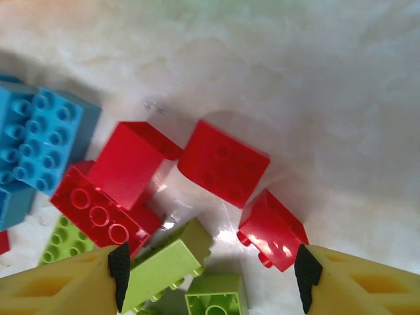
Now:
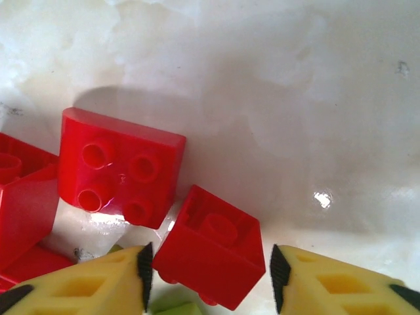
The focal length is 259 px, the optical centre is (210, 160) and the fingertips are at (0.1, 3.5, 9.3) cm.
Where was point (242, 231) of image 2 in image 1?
[294, 225]
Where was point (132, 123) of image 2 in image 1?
[237, 137]
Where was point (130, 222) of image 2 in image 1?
[227, 198]
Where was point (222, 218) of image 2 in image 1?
[284, 212]
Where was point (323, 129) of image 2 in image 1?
[363, 172]
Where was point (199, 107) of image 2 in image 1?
[284, 139]
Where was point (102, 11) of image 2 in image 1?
[241, 66]
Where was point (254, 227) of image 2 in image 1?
[301, 226]
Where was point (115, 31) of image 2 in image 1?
[245, 80]
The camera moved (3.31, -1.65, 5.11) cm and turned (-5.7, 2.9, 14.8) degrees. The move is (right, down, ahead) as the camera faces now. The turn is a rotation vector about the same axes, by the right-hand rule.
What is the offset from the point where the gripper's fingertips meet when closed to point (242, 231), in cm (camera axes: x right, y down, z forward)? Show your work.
In image 1: (294, 225)
Lens distortion: small
Without the rotation = (294, 225) rotated by (5.7, -2.9, -14.8) degrees = (289, 177)
Disparity in y = 177 - 231 = -54 px
Pixels from centre = 177 - 160 = 17 px
Depth = (focal length * move down - pixels from centre * move ahead) / disparity = (259 * (-1.65) - 17 * 5.11) / (-54) = (-427.35 - 86.87) / (-54) = -514.22 / (-54) = 9.5 cm
Right of the camera = (x - centre x) * depth / focal length = (242 - 210) * 9.5 / 259 = 1.2 cm
Down from the camera = (y - centre y) * depth / focal length = (231 - 160) * 9.5 / 259 = 2.6 cm
From the fingertips = (right, down, depth) - fingertips = (1.2, 2.6, 9.5) - (0.1, 3.5, 9.3) = (1.1, -0.9, 0.2) cm
Would the fingertips close on that exact spot? maybe
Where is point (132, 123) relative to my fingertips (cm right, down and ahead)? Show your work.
In image 1: (237, 137)
Lens distortion: small
Without the rotation = (237, 137) rotated by (5.7, -2.9, -14.8) degrees = (214, 107)
Disparity in x = 214 - 132 = 82 px
Pixels from centre = 214 - 210 = 4 px
Depth = (focal length * move right - pixels from centre * move ahead) / disparity = (259 * 3.31 - 4 * 5.11) / 82 = (857.29 - 20.44) / 82 = 836.85 / 82 = 10.2 cm
Right of the camera = (x - centre x) * depth / focal length = (132 - 210) * 10.2 / 259 = -3.1 cm
Down from the camera = (y - centre y) * depth / focal length = (123 - 160) * 10.2 / 259 = -1.5 cm
From the fingertips = (right, down, depth) - fingertips = (-3.1, -1.5, 10.2) - (0.1, 3.5, 9.3) = (-3.2, -5.0, 0.9) cm
Would the fingertips close on that exact spot? no
